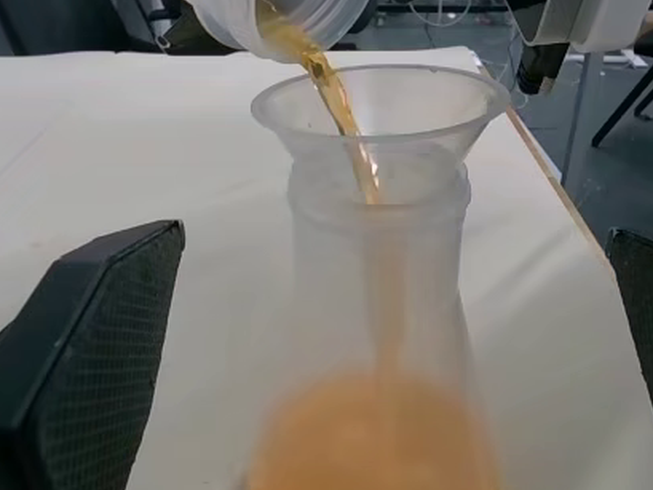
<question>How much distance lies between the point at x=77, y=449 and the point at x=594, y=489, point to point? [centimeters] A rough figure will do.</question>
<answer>roughly 19 cm</answer>
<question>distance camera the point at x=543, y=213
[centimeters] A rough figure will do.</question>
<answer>roughly 36 cm</answer>
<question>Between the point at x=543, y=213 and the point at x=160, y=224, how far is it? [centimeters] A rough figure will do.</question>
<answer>roughly 30 cm</answer>
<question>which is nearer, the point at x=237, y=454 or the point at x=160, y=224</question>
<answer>the point at x=160, y=224</answer>
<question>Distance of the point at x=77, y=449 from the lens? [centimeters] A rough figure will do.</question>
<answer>roughly 7 cm</answer>
